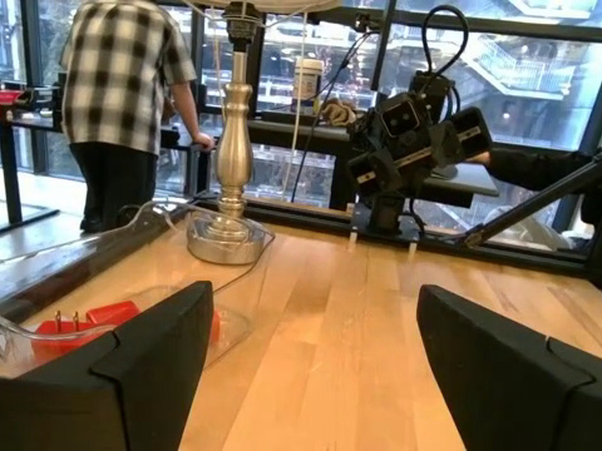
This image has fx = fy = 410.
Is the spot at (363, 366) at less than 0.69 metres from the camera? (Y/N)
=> Y.
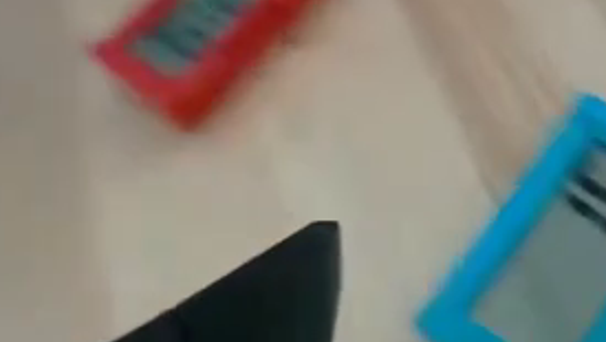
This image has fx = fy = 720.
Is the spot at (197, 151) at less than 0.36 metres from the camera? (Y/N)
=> Y.
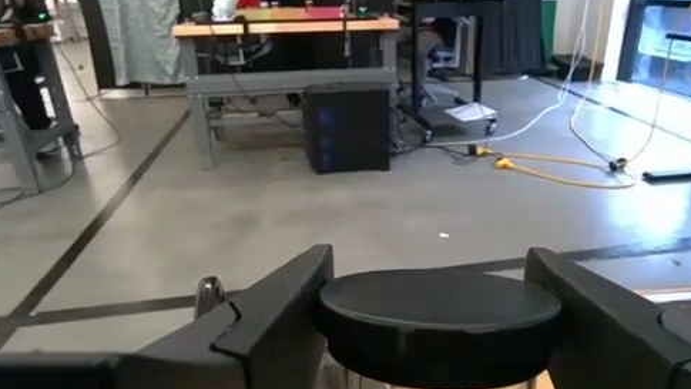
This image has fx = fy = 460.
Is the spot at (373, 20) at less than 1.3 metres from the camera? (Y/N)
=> N.
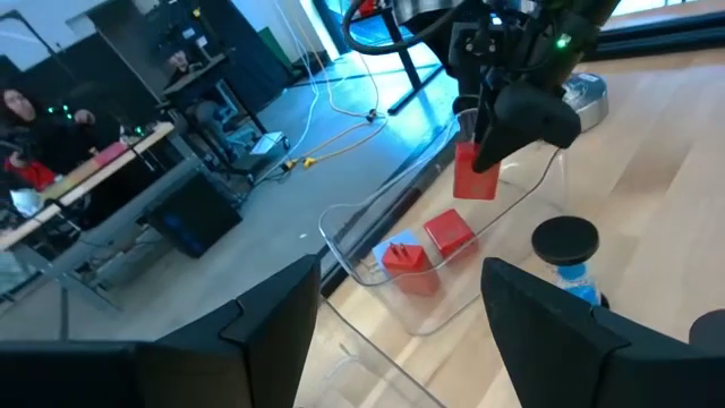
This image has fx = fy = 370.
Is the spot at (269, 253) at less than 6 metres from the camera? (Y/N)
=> Y.
